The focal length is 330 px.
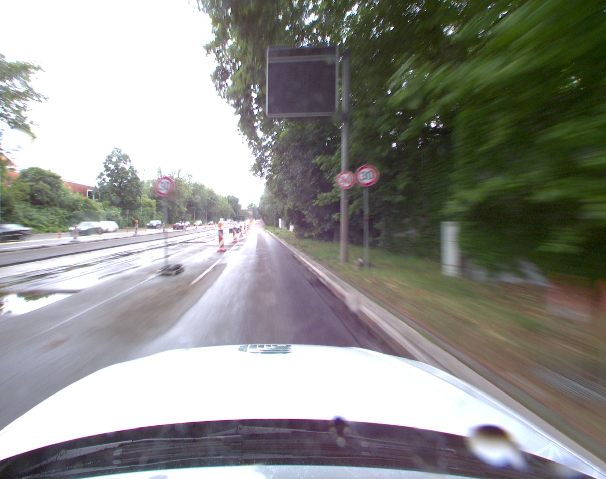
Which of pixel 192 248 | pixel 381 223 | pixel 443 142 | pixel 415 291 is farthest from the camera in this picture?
pixel 192 248

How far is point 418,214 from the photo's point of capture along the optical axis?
12.7 meters

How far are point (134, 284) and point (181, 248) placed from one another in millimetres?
11128

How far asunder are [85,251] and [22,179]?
106ft

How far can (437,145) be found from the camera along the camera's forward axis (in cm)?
1174

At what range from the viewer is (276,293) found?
7229 millimetres

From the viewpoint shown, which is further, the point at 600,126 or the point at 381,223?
the point at 381,223

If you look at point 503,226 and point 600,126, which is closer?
point 600,126

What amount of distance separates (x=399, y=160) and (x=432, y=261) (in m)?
3.77

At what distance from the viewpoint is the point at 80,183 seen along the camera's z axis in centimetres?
5859

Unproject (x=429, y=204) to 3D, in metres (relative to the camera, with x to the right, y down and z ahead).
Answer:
(4.37, -1.25, 12.28)

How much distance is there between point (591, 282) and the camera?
7446 millimetres

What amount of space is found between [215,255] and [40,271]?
6.94m

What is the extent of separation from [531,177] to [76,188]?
210 feet

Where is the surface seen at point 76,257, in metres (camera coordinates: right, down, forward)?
(-10.28, 0.83, 13.55)

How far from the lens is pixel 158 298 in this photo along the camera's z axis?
21.3ft

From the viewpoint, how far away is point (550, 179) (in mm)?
6232

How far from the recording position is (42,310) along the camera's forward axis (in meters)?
5.30

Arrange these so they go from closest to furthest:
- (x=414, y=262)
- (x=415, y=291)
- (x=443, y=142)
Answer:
(x=415, y=291) → (x=414, y=262) → (x=443, y=142)

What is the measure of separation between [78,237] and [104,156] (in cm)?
4085

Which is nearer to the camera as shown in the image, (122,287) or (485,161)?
(122,287)

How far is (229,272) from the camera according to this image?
10.1 meters

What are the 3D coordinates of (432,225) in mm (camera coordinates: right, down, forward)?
(4452, -517, 12246)
